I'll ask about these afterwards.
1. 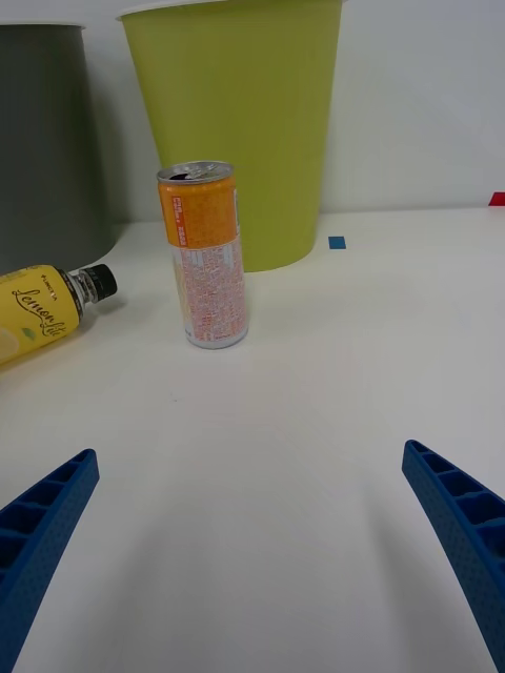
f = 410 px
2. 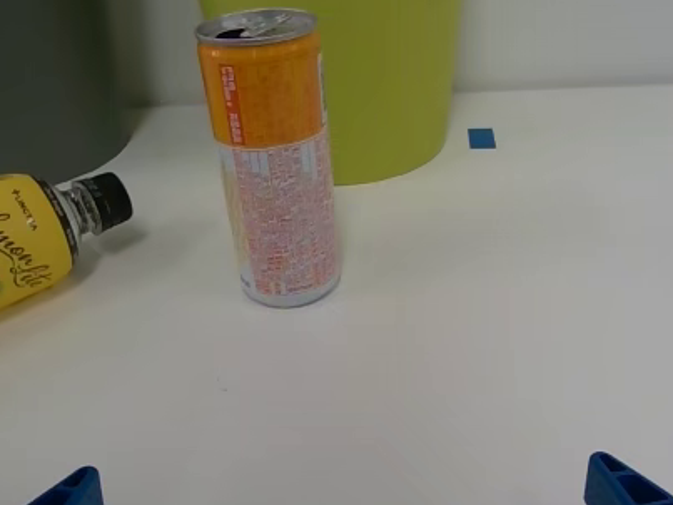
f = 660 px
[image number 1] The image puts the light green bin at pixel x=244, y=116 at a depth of 34.5 cm.
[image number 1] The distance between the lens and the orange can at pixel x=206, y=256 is 28.3 cm.
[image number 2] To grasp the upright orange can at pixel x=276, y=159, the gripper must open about 4.9 cm.
